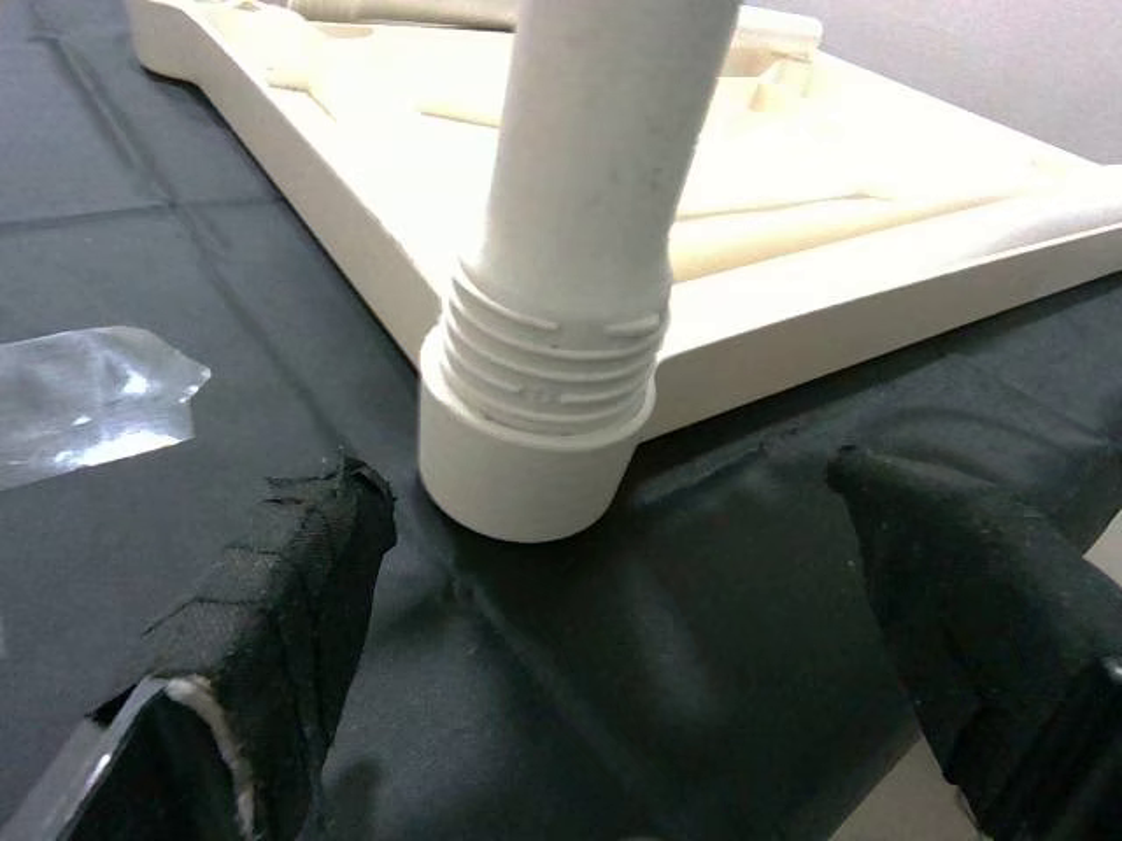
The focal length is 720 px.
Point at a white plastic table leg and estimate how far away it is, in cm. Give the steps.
Position in the image: (546, 412)
Edges: (482, 240), (671, 281)
Apparent span = √((671 − 482)² + (281 − 240)²) = 193 px
Actual span ≈ 3.5 cm
Distance = focal length × actual span ÷ apparent span = 720 × 3.5 ÷ 193 = 13.1 cm
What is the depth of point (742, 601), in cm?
17.7
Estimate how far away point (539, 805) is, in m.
0.13
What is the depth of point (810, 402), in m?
0.25
